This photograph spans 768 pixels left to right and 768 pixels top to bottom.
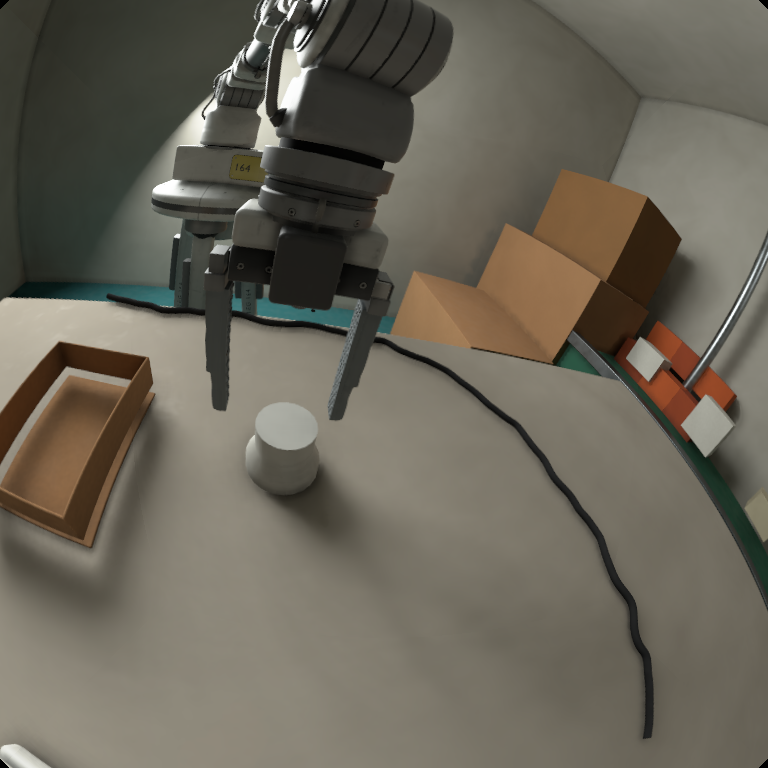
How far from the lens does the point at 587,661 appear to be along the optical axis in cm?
18.5

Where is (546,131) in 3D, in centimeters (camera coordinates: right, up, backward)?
(112.1, 174.2, -154.9)

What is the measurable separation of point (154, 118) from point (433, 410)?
2162 millimetres

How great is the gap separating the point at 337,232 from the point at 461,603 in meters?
0.285

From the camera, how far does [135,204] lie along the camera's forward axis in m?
1.354

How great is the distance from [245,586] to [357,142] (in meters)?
0.278

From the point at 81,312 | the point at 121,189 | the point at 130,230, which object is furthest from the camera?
the point at 130,230

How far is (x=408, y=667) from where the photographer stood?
6.78 inches

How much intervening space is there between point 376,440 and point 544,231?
197.5 centimetres

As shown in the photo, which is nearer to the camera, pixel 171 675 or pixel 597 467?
pixel 171 675

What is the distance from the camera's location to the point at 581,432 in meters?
0.500

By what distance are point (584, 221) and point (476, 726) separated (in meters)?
2.010

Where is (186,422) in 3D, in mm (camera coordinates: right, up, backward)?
(-196, -38, -279)

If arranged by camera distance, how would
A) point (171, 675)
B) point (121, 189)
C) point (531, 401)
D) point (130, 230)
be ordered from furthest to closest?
1. point (130, 230)
2. point (121, 189)
3. point (531, 401)
4. point (171, 675)

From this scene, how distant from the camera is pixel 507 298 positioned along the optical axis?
1.839 meters

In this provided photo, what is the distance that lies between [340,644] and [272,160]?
0.293 metres

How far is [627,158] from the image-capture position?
1.607 meters

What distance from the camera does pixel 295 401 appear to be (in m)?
0.353

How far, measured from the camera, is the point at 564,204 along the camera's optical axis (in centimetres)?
152.6

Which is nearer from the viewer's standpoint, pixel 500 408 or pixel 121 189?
pixel 500 408

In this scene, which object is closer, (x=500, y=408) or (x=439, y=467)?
(x=439, y=467)

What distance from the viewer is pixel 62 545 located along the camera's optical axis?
0.138 metres

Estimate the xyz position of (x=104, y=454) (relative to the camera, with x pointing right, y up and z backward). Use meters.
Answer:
(-0.221, -0.056, -0.184)
